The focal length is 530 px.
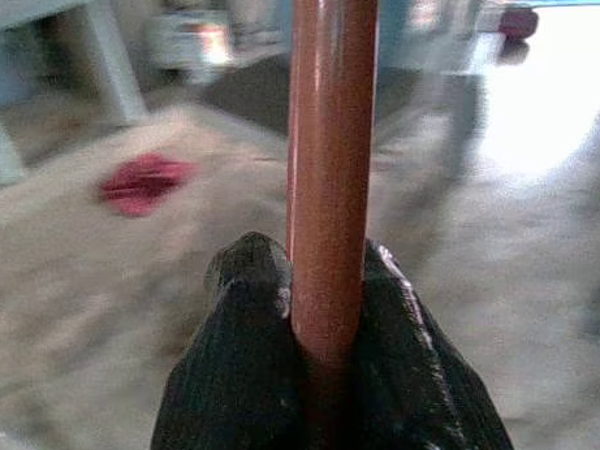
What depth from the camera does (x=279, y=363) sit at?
6.0 centimetres

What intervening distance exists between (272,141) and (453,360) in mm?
828

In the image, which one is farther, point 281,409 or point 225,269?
point 225,269

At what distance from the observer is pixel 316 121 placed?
0.211ft

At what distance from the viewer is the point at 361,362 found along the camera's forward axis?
65 millimetres

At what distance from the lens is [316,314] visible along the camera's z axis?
0.214 feet

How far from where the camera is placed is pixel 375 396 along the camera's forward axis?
0.061 m

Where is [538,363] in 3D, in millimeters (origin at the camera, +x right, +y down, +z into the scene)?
(431, 253, 995)

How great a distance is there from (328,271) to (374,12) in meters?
0.032

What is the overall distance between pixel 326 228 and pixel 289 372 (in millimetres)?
17

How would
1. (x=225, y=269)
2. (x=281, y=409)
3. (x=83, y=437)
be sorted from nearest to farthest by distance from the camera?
(x=281, y=409)
(x=225, y=269)
(x=83, y=437)

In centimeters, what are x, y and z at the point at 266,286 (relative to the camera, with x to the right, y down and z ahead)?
(-0.5, 0.8, 7.2)

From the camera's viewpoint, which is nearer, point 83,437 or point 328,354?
point 328,354

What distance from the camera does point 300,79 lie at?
0.067 meters

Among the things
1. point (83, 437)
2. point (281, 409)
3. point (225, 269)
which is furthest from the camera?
point (83, 437)

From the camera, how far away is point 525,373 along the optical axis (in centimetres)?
98.1

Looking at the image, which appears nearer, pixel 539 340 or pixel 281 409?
pixel 281 409

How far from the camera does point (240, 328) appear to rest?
0.064 m

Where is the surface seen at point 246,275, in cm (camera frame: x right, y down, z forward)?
(-0.8, 0.7, 7.4)

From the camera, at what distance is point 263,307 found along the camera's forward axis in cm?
6.8
